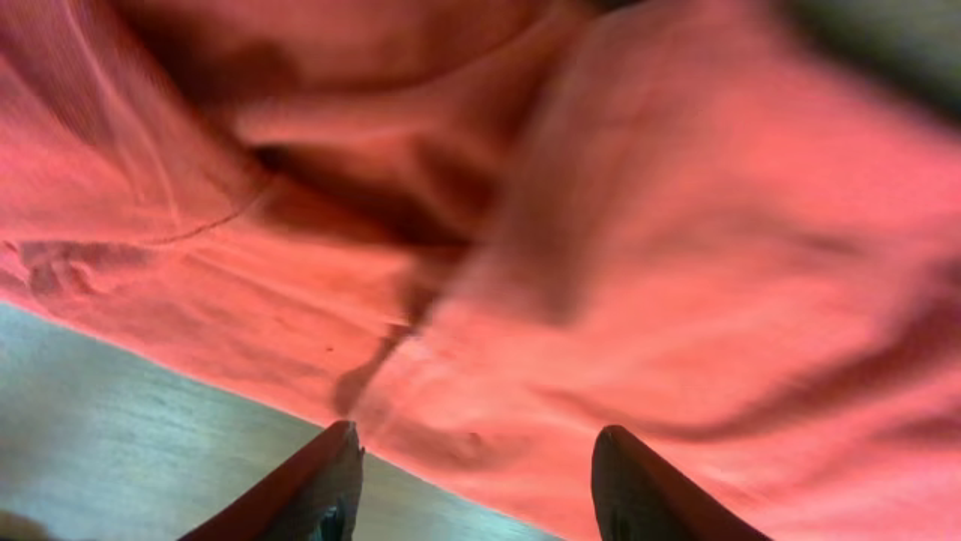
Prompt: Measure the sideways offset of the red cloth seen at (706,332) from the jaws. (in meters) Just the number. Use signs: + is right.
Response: +0.068

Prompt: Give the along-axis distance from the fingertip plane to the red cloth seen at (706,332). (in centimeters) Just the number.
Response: 5.1

